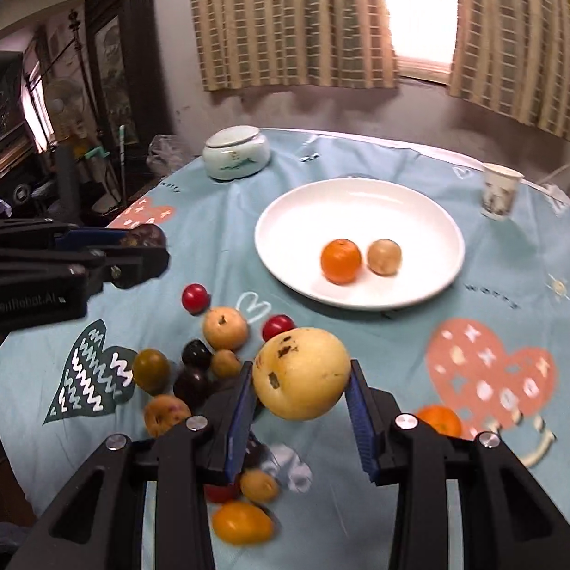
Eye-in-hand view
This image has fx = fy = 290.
[request] is the yellow pear less than 1.9cm across
(A) Yes
(B) No
[reply] B
[request] On screen, is the yellow pear positioned down or up compared with the orange @ <340, 261>?
(A) down
(B) up
[reply] A
[request] Depth relative to the camera, the yellow pear vs the small tan fruit @ <384, 256>: closer or farther?
(A) closer
(B) farther
[reply] A
